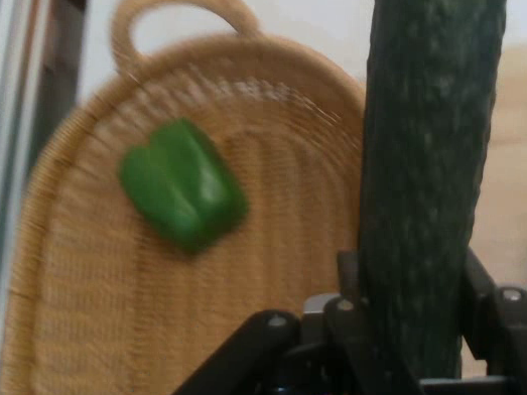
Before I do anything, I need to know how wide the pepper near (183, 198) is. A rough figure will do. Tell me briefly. Looks like 6 centimetres.
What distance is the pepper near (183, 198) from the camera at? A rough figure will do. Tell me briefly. 39 centimetres, roughly.
